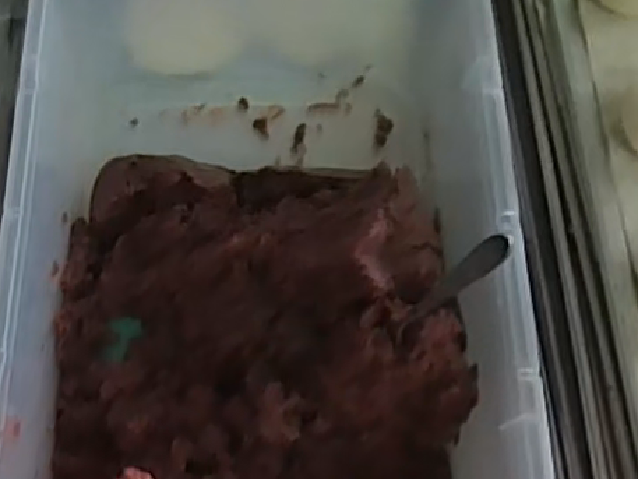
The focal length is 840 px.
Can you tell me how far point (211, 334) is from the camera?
0.512 m

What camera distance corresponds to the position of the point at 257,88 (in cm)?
63.5

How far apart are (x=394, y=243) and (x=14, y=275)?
0.209 metres

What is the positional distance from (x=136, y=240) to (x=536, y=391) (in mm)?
256

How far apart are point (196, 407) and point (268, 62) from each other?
27.2 centimetres

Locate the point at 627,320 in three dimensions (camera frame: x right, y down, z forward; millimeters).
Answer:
(149, 41, 450)

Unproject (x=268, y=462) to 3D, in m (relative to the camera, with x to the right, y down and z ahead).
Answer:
(-0.031, 0.132, 0.498)

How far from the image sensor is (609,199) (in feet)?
1.571

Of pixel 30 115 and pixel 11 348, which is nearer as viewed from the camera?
pixel 11 348

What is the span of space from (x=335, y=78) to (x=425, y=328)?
254 millimetres

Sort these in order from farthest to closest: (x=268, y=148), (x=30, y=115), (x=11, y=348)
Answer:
(x=268, y=148) > (x=30, y=115) > (x=11, y=348)

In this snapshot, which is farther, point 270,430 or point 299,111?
point 299,111

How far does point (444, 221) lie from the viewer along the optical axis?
21.75 inches

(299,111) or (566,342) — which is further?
(299,111)

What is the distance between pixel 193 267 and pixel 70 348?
0.093 m

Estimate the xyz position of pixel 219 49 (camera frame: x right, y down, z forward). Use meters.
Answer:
(-0.076, -0.143, 0.632)

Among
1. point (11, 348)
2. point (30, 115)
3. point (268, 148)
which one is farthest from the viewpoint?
point (268, 148)

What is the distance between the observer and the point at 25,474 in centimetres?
42.7

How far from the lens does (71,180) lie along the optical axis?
56.6 cm

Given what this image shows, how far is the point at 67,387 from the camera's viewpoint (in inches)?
19.80

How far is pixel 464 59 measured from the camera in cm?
53.0

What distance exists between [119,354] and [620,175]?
309 mm

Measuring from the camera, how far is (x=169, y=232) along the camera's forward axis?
1.739 feet
